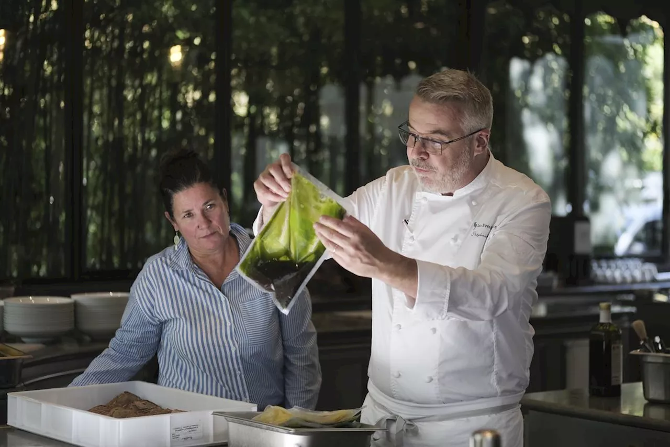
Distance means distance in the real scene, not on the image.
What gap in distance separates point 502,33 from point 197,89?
276cm

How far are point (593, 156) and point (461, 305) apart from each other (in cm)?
567

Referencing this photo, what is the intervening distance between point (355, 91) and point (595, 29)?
2.64 meters

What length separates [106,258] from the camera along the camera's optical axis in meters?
4.43

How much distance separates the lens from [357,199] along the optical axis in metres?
2.64

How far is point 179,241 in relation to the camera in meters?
2.88

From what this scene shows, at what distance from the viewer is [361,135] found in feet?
18.4

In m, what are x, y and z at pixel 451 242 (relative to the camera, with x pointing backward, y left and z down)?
(-2.40, -0.30, 0.05)

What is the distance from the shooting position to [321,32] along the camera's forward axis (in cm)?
536

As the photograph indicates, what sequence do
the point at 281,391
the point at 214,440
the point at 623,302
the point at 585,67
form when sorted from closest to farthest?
1. the point at 214,440
2. the point at 281,391
3. the point at 623,302
4. the point at 585,67

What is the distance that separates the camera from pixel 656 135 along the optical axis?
25.5ft

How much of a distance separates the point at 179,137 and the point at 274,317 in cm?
213

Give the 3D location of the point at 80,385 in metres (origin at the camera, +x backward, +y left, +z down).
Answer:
(-2.56, 0.70, 0.44)

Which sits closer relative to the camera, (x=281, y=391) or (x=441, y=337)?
(x=441, y=337)

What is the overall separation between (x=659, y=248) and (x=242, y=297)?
5.89 m

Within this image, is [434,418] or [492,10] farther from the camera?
[492,10]

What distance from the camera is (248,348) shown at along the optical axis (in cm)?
272

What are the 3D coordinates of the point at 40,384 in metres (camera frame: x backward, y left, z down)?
(-3.13, 0.98, 0.54)

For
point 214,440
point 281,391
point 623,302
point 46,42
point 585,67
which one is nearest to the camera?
point 214,440

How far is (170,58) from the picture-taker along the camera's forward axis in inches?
182

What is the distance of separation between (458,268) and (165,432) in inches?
29.2

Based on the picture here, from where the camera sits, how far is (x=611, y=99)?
7.41m

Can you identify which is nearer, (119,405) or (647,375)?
(119,405)
